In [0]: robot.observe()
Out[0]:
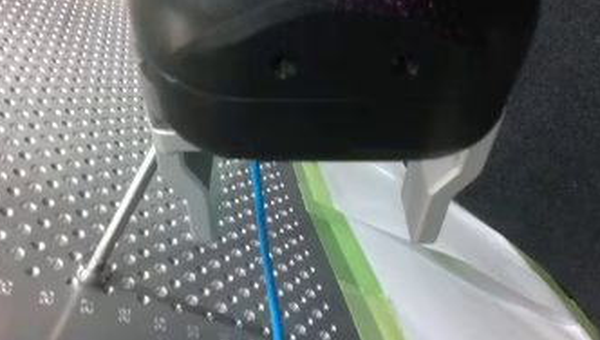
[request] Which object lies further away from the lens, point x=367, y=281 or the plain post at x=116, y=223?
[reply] point x=367, y=281
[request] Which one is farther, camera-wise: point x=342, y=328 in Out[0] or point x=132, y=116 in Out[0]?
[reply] point x=132, y=116 in Out[0]
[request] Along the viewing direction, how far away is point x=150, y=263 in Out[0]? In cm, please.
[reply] around 32.9 centimeters
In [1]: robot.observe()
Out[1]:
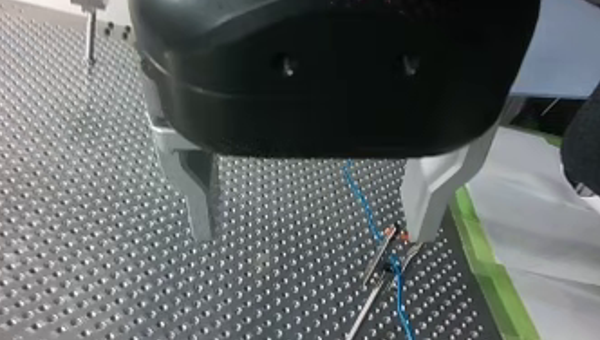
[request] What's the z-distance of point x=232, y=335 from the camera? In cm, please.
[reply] around 49.7 centimeters
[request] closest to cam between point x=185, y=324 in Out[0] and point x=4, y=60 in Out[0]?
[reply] point x=185, y=324 in Out[0]
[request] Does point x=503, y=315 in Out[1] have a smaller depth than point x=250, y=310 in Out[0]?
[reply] nope
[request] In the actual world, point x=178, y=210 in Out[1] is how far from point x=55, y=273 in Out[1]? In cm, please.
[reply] around 15.6 centimeters
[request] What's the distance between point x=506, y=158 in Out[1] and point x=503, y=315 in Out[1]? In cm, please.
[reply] around 42.5 centimeters
